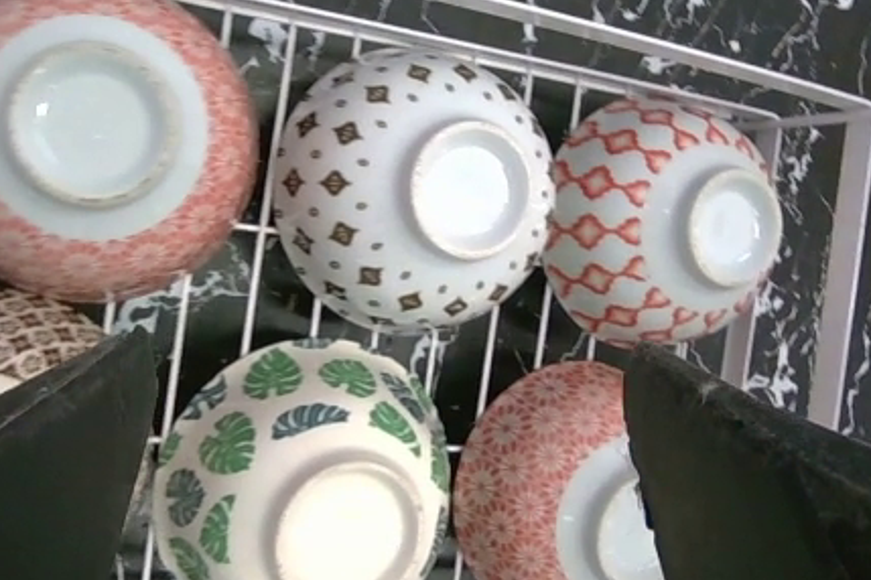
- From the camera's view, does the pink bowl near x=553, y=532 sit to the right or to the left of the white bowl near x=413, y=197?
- right
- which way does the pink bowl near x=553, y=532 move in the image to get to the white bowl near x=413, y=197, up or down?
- up
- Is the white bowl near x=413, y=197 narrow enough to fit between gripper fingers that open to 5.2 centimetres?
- no
